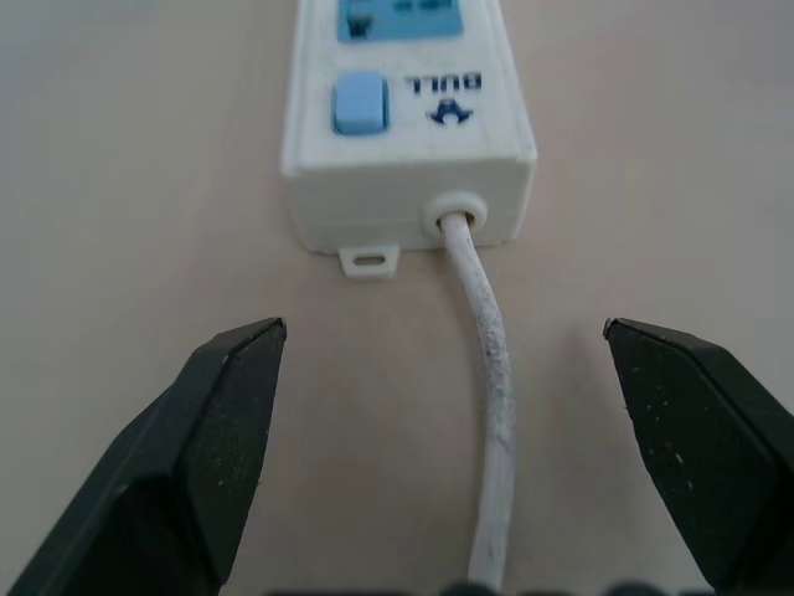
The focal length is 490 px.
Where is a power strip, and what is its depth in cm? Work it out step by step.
Location: (410, 130)
Edge pixels: (284, 140), (534, 140)
Span in the image = 534 - 284 = 250 px
True span ~ 5.7 cm
Distance from the camera = focal length * true span / span in the image = 490 * 5.7 / 250 = 11.2 cm
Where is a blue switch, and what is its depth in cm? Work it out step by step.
Location: (362, 90)
Edge pixels: (334, 103), (387, 103)
Span in the image = 387 - 334 = 53 px
True span ~ 1.2 cm
Distance from the camera = focal length * true span / span in the image = 490 * 1.2 / 53 = 11.1 cm
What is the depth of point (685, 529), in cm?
7.5
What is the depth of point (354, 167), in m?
0.109
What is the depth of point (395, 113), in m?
0.115
